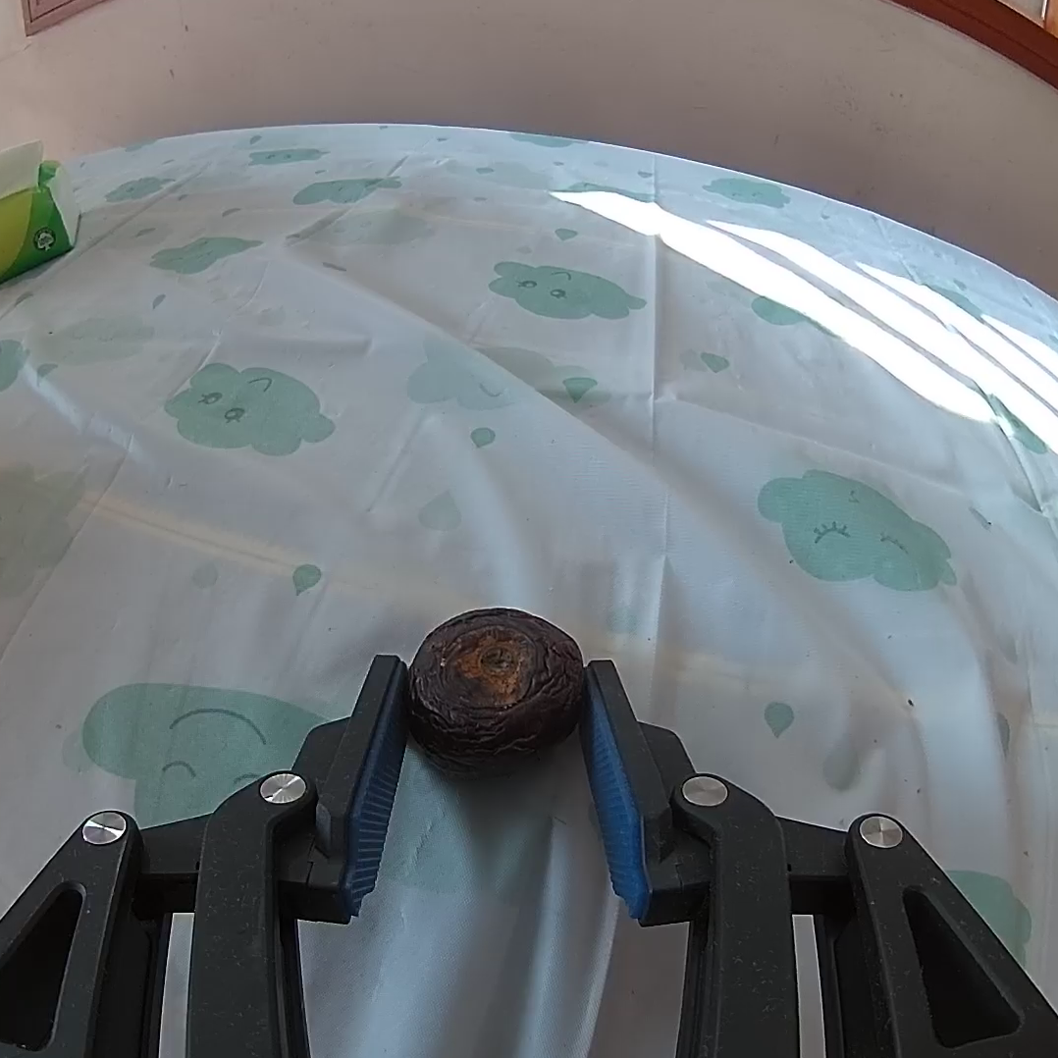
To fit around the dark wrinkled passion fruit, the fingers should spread 0.03 m.
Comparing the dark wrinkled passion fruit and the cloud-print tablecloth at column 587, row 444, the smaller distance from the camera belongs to the dark wrinkled passion fruit.
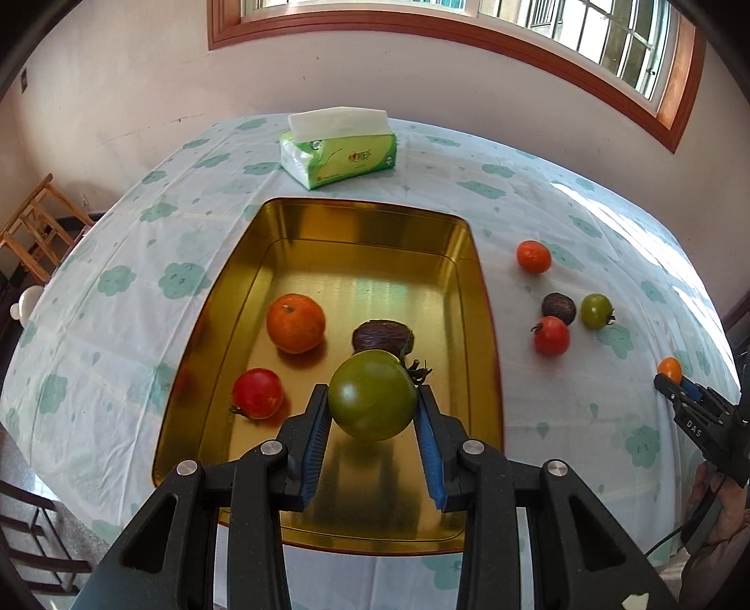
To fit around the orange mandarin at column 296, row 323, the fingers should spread 0.04 m.
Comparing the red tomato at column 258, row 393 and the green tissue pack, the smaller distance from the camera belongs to the red tomato.
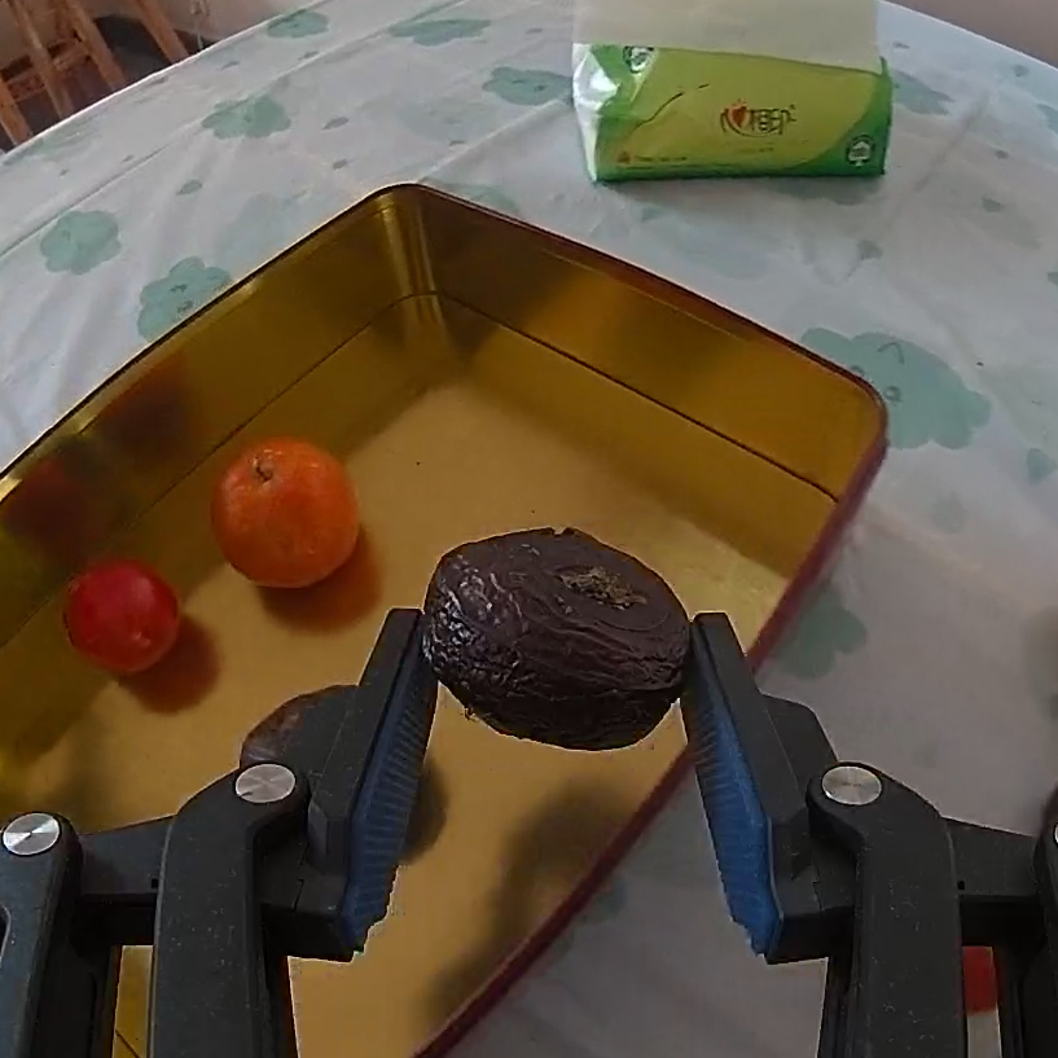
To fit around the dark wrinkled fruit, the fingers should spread 0.04 m.
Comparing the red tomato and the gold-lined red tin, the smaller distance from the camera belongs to the red tomato.
